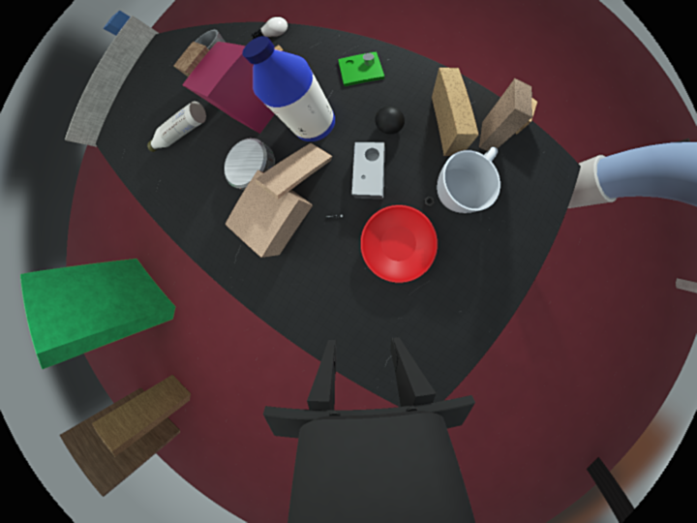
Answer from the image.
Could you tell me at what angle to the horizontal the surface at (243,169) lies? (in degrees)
0°

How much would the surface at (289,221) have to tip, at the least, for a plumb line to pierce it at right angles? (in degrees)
89°

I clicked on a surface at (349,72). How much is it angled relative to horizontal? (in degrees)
0°

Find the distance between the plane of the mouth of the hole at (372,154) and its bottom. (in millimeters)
21 millimeters

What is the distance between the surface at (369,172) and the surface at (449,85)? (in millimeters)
163 millimeters

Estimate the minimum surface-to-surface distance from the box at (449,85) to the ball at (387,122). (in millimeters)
53 millimeters

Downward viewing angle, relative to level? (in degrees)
78°

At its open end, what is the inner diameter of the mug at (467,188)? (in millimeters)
71 millimeters

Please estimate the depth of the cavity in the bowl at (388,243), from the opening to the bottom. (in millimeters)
23 millimeters

